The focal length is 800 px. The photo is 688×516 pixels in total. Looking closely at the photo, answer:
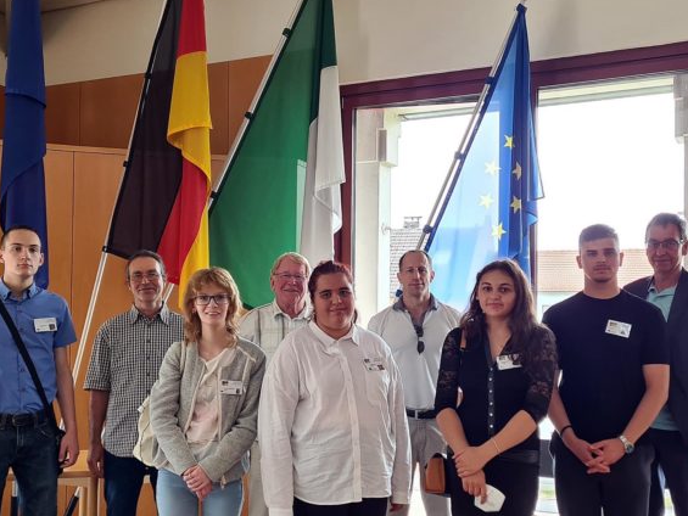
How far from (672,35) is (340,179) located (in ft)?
6.03

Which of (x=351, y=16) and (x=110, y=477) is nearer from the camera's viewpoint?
(x=110, y=477)

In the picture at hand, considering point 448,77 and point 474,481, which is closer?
point 474,481

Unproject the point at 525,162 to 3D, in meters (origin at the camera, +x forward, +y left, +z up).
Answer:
(4.12, -0.93, 0.49)

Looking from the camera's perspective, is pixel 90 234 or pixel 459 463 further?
pixel 90 234

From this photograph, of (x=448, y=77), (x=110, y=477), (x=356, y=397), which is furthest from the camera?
(x=448, y=77)

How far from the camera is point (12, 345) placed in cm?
297

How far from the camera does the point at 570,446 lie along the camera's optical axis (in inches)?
106

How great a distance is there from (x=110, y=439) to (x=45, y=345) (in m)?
0.44

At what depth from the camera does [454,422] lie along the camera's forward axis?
2640 mm

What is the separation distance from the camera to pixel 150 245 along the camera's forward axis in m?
3.88

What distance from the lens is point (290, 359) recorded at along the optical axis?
2492mm

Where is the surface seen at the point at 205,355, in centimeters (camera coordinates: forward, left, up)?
(275, 48, -34)

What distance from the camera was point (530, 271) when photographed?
4.36 m

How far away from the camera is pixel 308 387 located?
8.14ft

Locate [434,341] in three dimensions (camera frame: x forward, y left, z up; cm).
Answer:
(354, -40, -37)

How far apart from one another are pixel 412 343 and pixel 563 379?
0.86 meters

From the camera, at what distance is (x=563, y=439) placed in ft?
9.00

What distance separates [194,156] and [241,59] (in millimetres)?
1264

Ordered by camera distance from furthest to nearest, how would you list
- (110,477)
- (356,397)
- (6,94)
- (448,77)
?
(448,77)
(6,94)
(110,477)
(356,397)

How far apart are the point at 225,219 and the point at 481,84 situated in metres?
1.65

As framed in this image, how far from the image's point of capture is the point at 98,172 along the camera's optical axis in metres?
4.62

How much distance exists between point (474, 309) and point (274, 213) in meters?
1.61
